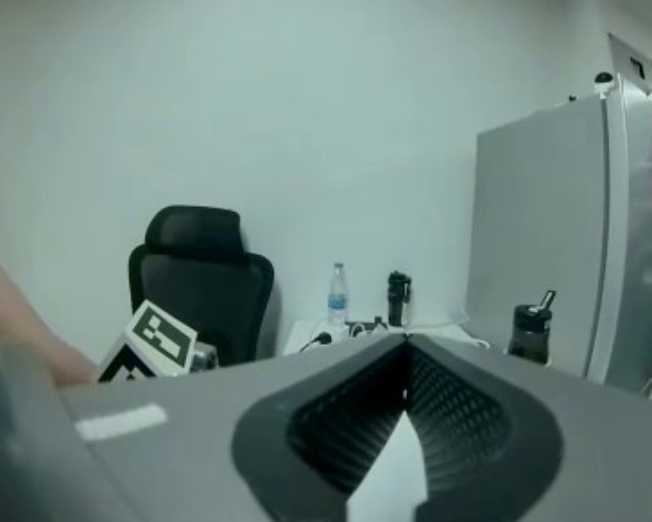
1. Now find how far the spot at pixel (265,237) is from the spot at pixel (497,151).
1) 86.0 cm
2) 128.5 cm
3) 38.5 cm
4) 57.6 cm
1
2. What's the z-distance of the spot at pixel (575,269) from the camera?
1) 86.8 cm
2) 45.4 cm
2
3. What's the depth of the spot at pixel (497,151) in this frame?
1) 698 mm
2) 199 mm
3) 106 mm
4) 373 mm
1
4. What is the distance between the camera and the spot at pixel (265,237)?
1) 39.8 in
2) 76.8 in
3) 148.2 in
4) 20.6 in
1
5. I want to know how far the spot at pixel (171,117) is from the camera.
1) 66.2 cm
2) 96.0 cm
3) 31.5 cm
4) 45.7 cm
2
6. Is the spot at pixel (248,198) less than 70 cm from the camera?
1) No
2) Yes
1
